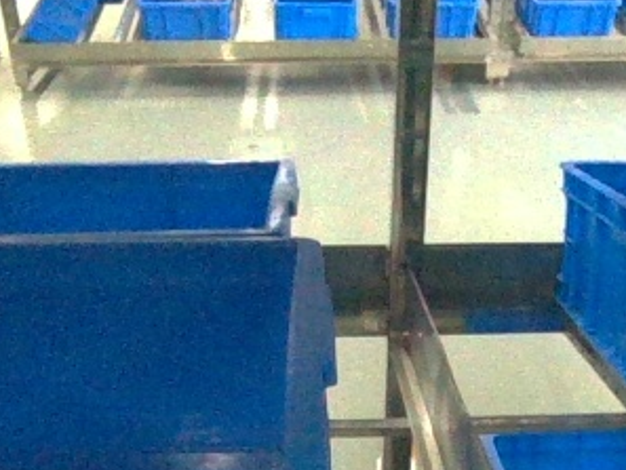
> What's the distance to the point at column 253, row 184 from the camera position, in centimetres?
94.3
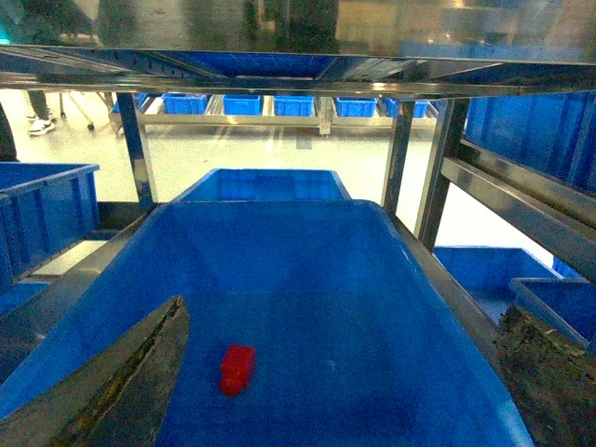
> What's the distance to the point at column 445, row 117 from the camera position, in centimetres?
89.3
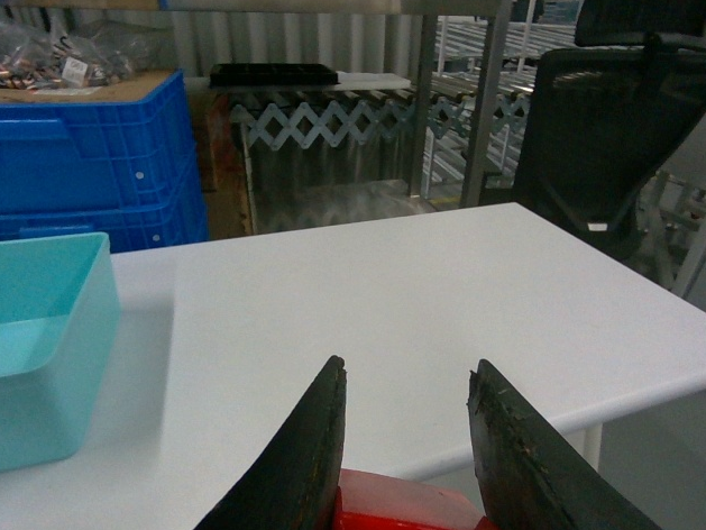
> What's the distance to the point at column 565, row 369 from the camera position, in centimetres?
48.3
